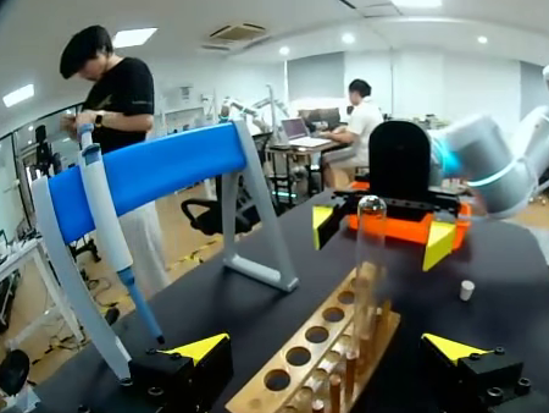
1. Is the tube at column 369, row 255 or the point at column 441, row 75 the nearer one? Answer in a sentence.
Measured from the camera, the closer of the tube at column 369, row 255 and the point at column 441, row 75 is the tube at column 369, row 255.
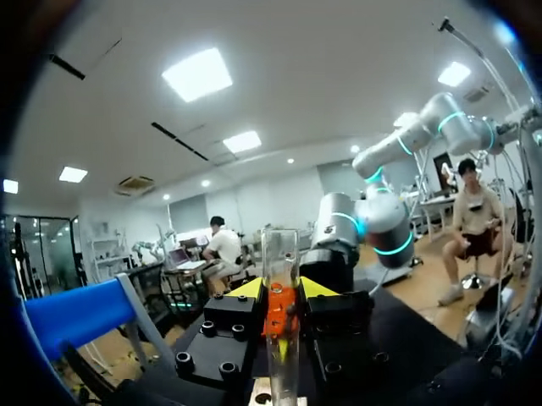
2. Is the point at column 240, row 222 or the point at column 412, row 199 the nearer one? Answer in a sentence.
Measured from the camera, the closer of the point at column 240, row 222 and the point at column 412, row 199 is the point at column 412, row 199.
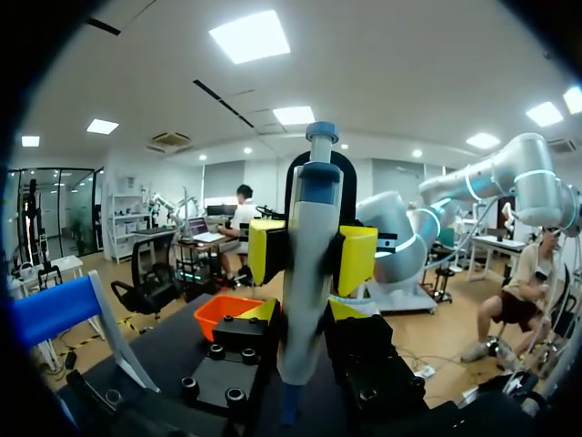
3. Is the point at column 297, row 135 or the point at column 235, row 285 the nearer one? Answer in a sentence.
Measured from the camera, the closer of the point at column 297, row 135 and the point at column 235, row 285 is the point at column 235, row 285.
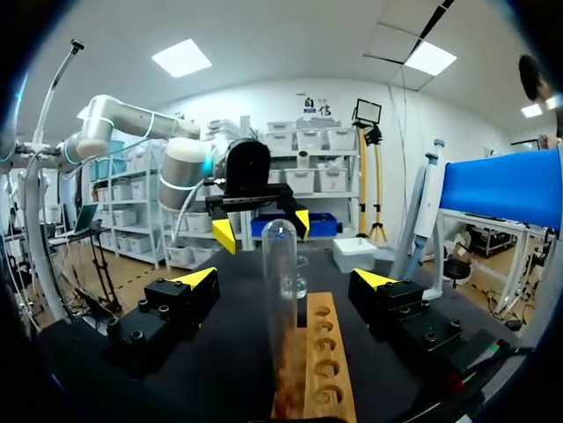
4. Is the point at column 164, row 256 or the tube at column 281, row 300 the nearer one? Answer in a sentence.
Measured from the camera, the closer of the point at column 164, row 256 and the tube at column 281, row 300 is the tube at column 281, row 300.
